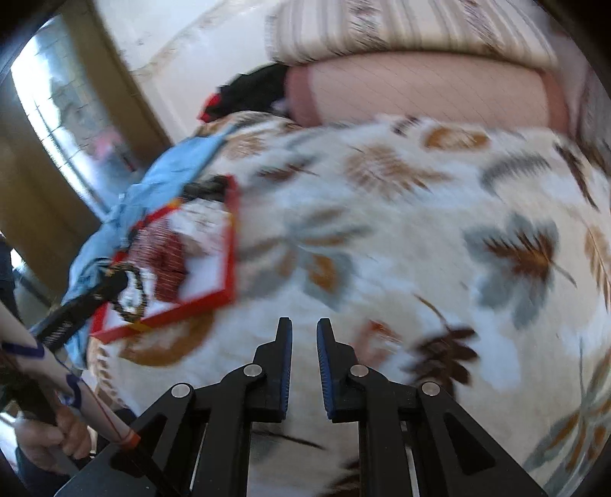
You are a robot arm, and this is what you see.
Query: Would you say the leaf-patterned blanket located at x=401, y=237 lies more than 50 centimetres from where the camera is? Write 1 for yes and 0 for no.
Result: 0
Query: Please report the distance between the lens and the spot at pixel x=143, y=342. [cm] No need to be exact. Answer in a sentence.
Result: Measured from the camera, the spot at pixel x=143, y=342 is 23 centimetres away.
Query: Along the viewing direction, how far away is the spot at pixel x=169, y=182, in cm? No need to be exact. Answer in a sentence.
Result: The depth of the spot at pixel x=169, y=182 is 55 centimetres.
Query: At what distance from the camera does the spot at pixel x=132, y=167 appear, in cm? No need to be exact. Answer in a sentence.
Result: From where the picture was taken, the spot at pixel x=132, y=167 is about 89 centimetres away.
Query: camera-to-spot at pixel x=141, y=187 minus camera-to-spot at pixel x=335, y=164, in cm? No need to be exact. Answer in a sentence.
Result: Compared with the spot at pixel x=335, y=164, the spot at pixel x=141, y=187 is farther from the lens by 22 centimetres.
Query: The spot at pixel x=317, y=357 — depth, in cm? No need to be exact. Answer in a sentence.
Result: Seen from the camera, the spot at pixel x=317, y=357 lies at a depth of 17 centimetres.
